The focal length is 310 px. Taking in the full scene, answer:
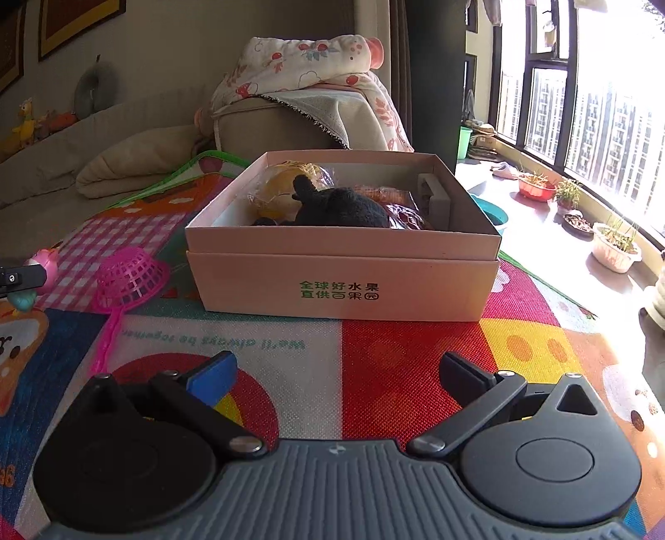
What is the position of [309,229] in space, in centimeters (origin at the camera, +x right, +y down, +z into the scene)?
(-1.5, -2.9, 17.2)

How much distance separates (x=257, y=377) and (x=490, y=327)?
16.0 cm

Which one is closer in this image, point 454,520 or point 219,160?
point 454,520

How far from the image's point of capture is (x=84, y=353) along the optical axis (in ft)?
0.576

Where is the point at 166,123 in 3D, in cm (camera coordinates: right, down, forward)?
(-63.7, -58.3, 92.0)

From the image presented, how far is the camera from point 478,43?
246.3 centimetres

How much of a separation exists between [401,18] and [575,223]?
65.91 inches

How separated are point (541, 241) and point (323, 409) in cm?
172.7

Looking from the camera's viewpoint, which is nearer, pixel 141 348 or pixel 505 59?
pixel 141 348

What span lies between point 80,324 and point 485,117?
398.5cm

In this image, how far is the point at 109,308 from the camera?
21.5cm

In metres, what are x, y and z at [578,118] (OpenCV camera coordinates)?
(1.936, -1.298, 1.655)

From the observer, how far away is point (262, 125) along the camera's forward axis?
426 millimetres

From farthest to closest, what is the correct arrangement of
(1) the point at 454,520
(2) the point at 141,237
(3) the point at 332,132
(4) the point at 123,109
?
(4) the point at 123,109 > (3) the point at 332,132 > (2) the point at 141,237 > (1) the point at 454,520

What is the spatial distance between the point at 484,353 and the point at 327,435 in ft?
0.369

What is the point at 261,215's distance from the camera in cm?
25.2

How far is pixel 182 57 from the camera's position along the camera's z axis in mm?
953

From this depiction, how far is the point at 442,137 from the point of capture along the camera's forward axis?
93.3 centimetres

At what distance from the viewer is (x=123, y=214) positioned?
37.9 centimetres

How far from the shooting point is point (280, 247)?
0.180 metres

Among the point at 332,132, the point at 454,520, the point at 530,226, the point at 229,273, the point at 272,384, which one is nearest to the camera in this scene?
the point at 454,520

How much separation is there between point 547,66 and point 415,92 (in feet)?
7.495

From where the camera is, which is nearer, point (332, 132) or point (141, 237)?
point (141, 237)
